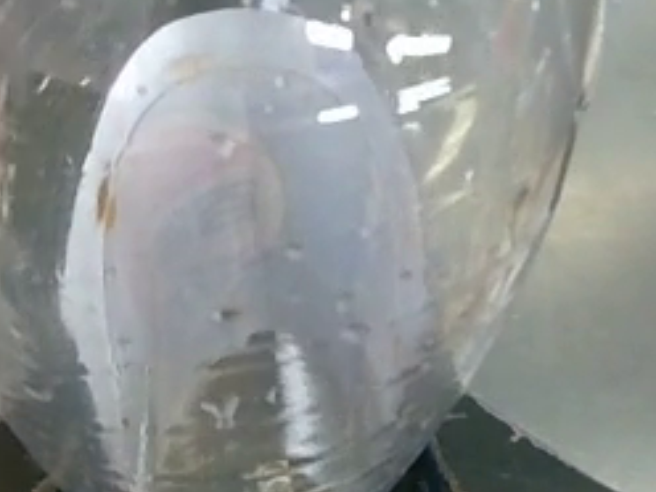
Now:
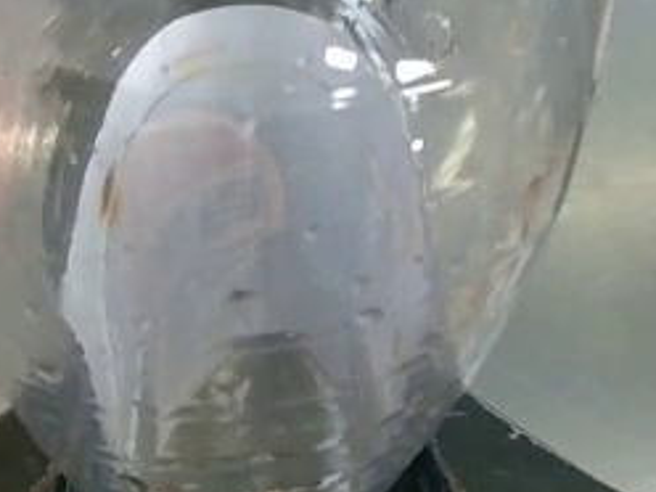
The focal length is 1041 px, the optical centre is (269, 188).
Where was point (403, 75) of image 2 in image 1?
moved
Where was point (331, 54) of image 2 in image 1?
moved
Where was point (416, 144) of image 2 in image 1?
moved
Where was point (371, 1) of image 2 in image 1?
moved
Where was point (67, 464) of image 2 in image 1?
on the gripper
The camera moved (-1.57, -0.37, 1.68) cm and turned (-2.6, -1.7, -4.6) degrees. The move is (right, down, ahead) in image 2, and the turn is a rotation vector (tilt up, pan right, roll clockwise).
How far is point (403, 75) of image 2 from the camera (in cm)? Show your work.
In image 1: it moved, so can't triangulate
Depth by eye ≈ 7.3 cm
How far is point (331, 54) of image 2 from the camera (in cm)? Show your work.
In image 1: it moved, so can't triangulate
Depth by eye ≈ 7.2 cm
